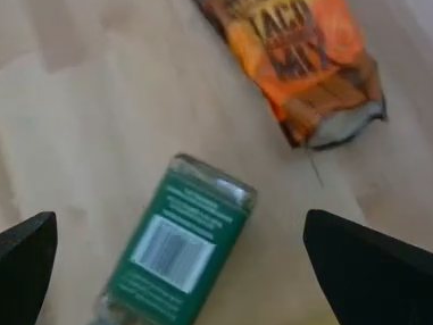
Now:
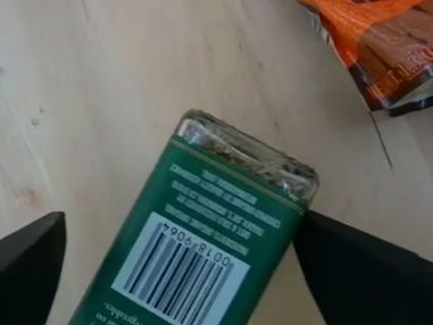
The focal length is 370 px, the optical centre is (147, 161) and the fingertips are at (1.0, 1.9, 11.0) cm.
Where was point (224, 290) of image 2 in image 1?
[199, 260]
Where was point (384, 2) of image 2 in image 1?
[300, 80]
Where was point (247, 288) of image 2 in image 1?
[213, 258]
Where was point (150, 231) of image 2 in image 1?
[154, 226]
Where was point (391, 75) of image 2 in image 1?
[302, 126]
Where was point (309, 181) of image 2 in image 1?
[250, 194]
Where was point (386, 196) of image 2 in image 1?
[320, 205]
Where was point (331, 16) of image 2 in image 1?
[268, 89]
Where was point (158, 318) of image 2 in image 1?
[159, 278]
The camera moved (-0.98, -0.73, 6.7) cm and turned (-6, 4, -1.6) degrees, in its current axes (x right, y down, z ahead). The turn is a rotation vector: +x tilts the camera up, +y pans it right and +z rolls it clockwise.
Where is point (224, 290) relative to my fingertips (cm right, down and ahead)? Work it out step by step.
In image 1: (199, 260)
Lens distortion: small
Without the rotation = (199, 260) rotated by (6, -4, 1.6) degrees = (170, 220)
Shift in y = 220 − 290 = -70 px
Pixels from centre = 220 − 161 = 59 px
Depth = (focal length × move down − pixels from centre × move ahead) ÷ shift = (370 × (-0.73) − 59 × 6.7) ÷ (-70) = (-270.1 − 395.3) ÷ (-70) = -665.4 ÷ (-70) = 9.5 cm
Right of the camera = (x − centre x) × depth ÷ focal length = (224 − 147) × 9.5 ÷ 370 = 2.0 cm
Down from the camera = (y − centre y) × depth ÷ focal length = (290 − 161) × 9.5 ÷ 370 = 3.3 cm
From the fingertips = (right, down, depth) − fingertips = (2.0, 3.3, 9.5) − (1.0, 1.9, 11.0) = (1.0, 1.4, -1.5) cm
Between the fingers? yes
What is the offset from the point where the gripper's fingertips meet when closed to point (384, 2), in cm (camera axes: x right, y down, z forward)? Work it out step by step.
In image 1: (300, 80)
Lens distortion: small
Without the rotation = (300, 80) rotated by (6, -4, 1.6) degrees = (277, 45)
Shift in x = 277 − 384 = -107 px
Pixels from centre = 277 − 147 = 130 px
Depth = (focal length × move right − pixels from centre × move ahead) ÷ shift = (370 × (-0.98) − 130 × 6.7) ÷ (-107) = (-362.6 − 871) ÷ (-107) = -1233.6 ÷ (-107) = 11.5 cm
Right of the camera = (x − centre x) × depth ÷ focal length = (384 − 147) × 11.5 ÷ 370 = 7.4 cm
Down from the camera = (y − centre y) × depth ÷ focal length = (2 − 161) × 11.5 ÷ 370 = -4.9 cm
From the fingertips = (right, down, depth) − fingertips = (7.4, -4.9, 11.5) − (1.0, 1.9, 11.0) = (6.4, -6.8, 0.5) cm
Between the fingers? no
